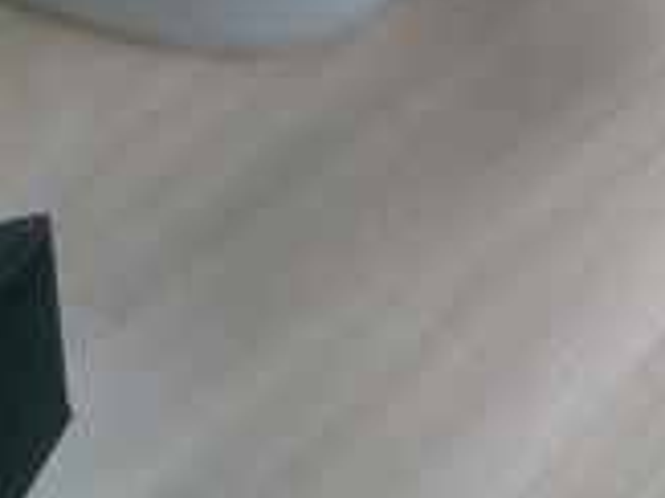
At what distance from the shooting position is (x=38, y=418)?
0.297 ft

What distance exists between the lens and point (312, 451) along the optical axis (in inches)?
7.21

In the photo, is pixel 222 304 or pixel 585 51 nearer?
pixel 222 304

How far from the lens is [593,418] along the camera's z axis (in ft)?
0.653

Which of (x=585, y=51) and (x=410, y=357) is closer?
(x=410, y=357)

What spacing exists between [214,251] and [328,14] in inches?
2.48

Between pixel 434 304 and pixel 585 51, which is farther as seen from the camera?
pixel 585 51

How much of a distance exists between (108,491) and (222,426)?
0.025 m

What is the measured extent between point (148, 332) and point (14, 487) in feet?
0.324

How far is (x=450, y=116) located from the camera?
0.218 meters

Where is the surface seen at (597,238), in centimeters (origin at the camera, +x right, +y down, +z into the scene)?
(6.4, -0.3, 21.5)

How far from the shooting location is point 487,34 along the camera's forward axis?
0.229 meters

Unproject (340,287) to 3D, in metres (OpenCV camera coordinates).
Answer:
(0.002, 0.008, 0.196)

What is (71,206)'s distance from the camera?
0.620 feet

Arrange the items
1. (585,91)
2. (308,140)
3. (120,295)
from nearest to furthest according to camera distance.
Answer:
(120,295)
(308,140)
(585,91)

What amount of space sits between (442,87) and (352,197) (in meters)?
0.040

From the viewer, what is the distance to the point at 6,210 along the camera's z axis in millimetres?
185

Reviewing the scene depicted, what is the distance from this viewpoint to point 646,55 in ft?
0.781

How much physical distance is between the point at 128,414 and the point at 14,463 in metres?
0.094

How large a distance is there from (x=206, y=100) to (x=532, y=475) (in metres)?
0.111

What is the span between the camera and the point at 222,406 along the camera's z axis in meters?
0.182

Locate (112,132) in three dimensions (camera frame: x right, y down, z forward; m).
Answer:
(-0.050, -0.026, 0.197)

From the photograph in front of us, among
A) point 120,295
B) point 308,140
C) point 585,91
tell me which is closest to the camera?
point 120,295
